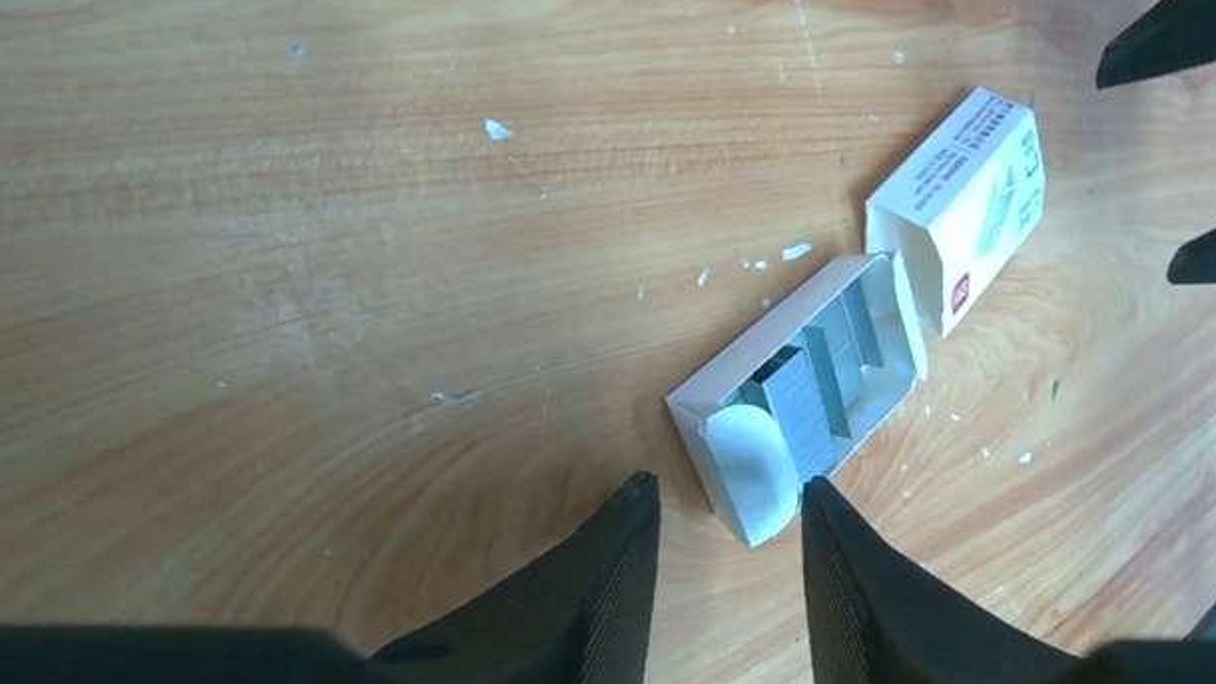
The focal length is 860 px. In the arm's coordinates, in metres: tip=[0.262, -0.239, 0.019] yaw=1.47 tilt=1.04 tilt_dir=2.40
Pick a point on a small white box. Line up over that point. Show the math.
Small white box: pixel (959, 204)
Going straight down, the gripper lands at: (722, 487)
Error right in the picture ≈ 0.062 m
Error up in the picture ≈ 0.054 m
Picture right, in the arm's axes = (cos(yaw), sin(yaw)) = (cos(1.47), sin(1.47)) = (0.101, 0.995)
Picture up, in the arm's axes = (-sin(yaw), cos(yaw)) = (-0.995, 0.101)
Move = error right × picture right + error up × picture up = 0.062 × (0.101, 0.995) + 0.054 × (-0.995, 0.101) = (-0.047, 0.067) m
New position = tip + move = (0.262, -0.239) + (-0.047, 0.067) = (0.215, -0.172) m
Distance to move = √((-0.047)² + 0.067²) = 0.082 m
Lined up before moving (within 0.02 m)? 0.082 ≥ 0.02, so no
